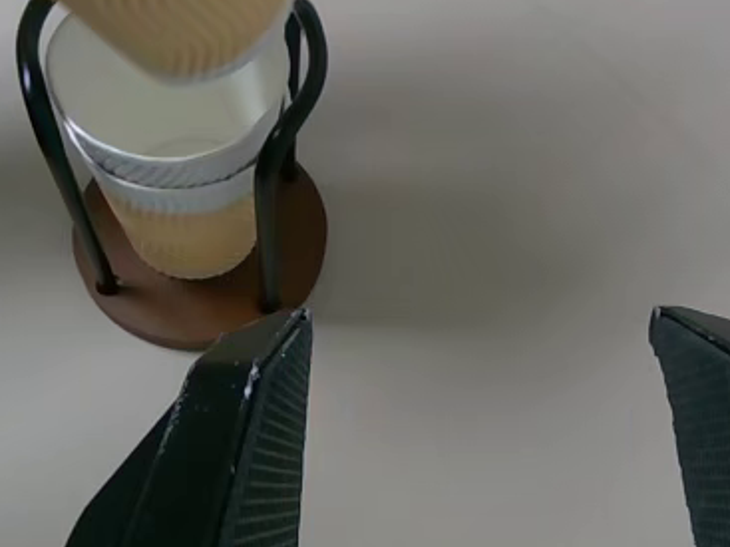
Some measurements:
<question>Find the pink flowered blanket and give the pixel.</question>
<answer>not visible</answer>
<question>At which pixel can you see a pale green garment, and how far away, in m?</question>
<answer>not in the image</answer>
<question>Point to the holder.</question>
<answer>(299, 241)</answer>
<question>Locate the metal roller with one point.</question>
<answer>not in the image</answer>
